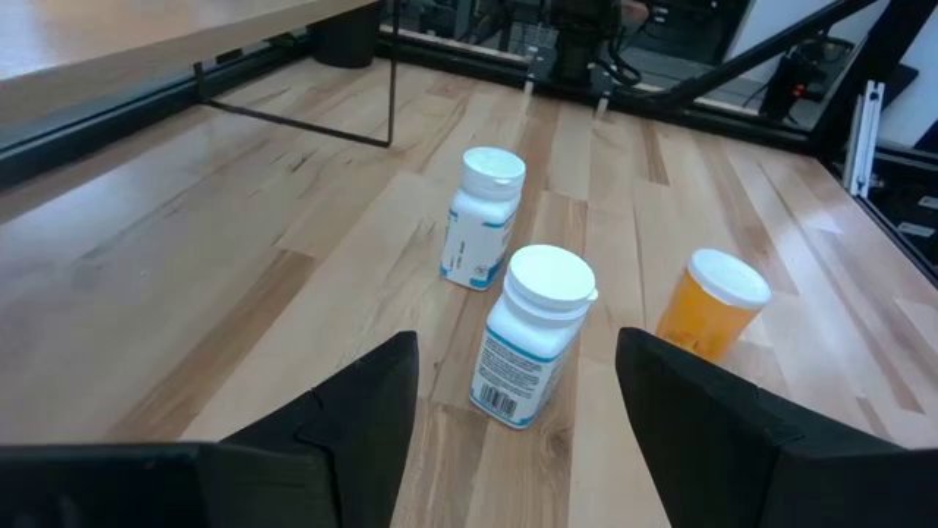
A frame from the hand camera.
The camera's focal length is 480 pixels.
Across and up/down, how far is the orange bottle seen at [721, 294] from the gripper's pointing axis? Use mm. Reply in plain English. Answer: To center the orange bottle seen at [721, 294] on the tool axis, the gripper moves 120 mm to the right and 42 mm down.
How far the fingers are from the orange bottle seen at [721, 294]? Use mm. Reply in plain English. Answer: The distance from the fingertips to the orange bottle seen at [721, 294] is 183 mm.
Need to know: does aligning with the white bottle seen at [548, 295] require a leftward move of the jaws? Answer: no
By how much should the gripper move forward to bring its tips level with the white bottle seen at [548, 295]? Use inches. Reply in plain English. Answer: The approach-axis offset between the TCP and the white bottle seen at [548, 295] is 3.4 in.
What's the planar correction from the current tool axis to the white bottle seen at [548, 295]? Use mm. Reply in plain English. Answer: Aligning the claw with the white bottle seen at [548, 295] in the gripper's frame takes 21 mm to the right and 23 mm down.
